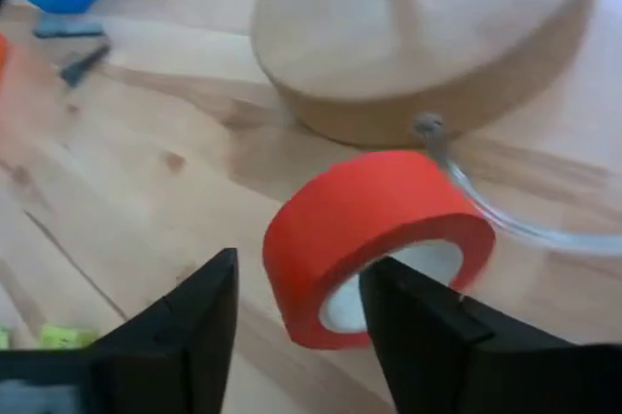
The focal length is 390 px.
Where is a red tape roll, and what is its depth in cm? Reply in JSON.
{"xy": [374, 233], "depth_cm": 8.6}
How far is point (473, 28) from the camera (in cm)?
13.3
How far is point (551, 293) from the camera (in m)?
0.118
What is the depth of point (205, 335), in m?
0.071
